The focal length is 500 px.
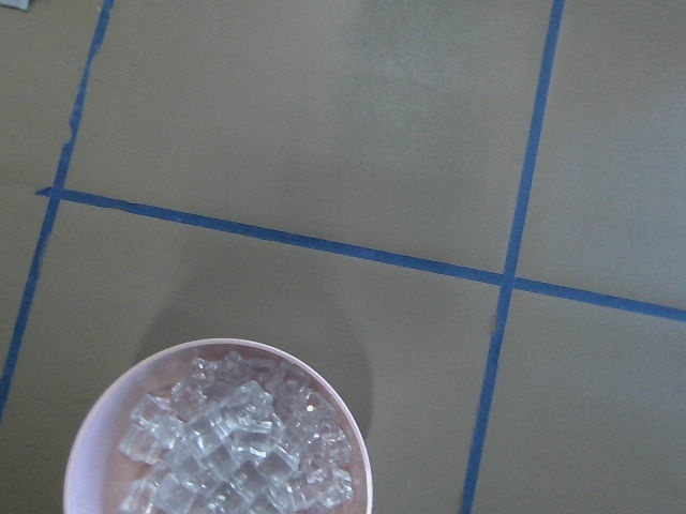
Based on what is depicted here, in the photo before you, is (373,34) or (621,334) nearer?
(621,334)

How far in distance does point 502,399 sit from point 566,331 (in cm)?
8.0

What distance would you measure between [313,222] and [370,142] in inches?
3.41

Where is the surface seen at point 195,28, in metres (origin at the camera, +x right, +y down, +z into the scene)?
(-0.136, -0.207, 0.452)

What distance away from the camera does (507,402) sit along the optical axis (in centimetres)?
41.4

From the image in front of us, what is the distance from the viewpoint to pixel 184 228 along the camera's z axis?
1.427 feet

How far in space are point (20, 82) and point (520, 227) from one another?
0.47 m

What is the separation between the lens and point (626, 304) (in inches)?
16.51

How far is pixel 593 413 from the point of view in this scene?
1.351 feet

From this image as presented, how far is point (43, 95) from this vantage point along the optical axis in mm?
449

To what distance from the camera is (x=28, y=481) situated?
418 mm

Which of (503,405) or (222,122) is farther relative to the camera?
(222,122)

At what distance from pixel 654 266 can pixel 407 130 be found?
0.790 ft

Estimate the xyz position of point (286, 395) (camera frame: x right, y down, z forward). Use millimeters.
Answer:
(-43, 105, 369)

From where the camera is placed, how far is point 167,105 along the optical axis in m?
0.45

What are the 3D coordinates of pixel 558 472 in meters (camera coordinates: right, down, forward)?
(0.177, 0.180, 0.408)

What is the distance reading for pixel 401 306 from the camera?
0.42 meters

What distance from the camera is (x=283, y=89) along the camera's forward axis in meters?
0.44

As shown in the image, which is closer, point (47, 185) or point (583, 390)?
point (583, 390)

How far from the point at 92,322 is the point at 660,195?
1.652 feet

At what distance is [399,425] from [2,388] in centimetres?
34.2
